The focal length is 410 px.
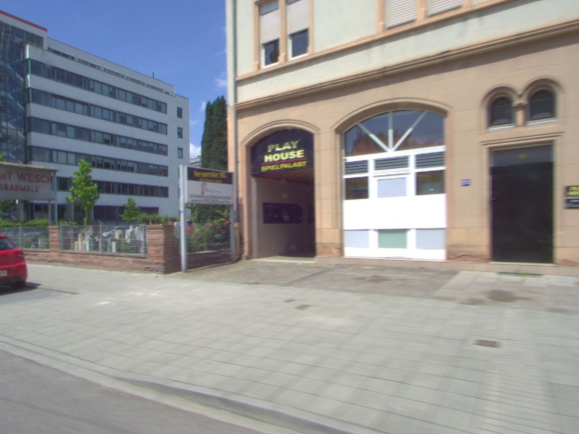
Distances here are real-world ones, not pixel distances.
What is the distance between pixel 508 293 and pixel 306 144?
682 centimetres

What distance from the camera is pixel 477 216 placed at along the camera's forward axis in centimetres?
965

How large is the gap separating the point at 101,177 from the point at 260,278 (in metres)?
47.4

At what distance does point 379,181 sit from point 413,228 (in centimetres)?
149

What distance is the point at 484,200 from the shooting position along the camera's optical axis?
9.58 metres

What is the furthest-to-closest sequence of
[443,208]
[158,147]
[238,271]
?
[158,147] → [238,271] → [443,208]

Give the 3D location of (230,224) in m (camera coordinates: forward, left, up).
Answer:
(12.94, 1.91, -0.22)

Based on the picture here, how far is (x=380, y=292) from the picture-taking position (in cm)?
770

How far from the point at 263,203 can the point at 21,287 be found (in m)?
7.50

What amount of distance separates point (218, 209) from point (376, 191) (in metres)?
5.16

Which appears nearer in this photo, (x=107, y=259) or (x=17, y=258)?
(x=17, y=258)

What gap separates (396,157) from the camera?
1094cm

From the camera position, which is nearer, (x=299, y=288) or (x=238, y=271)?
(x=299, y=288)

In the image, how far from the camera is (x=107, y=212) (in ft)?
168

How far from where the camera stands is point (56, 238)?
1369cm

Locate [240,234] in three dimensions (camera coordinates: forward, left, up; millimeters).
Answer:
(13323, 1630, -567)

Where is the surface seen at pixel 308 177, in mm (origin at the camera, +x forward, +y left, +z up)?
(14081, -621, 1300)

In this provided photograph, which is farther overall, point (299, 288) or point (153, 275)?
point (153, 275)

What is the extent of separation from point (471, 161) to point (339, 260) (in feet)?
12.9

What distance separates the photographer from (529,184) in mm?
9366

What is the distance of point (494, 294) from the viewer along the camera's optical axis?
744 cm

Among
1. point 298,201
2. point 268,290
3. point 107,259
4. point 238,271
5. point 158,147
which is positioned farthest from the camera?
point 158,147

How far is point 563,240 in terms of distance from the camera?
8842 millimetres
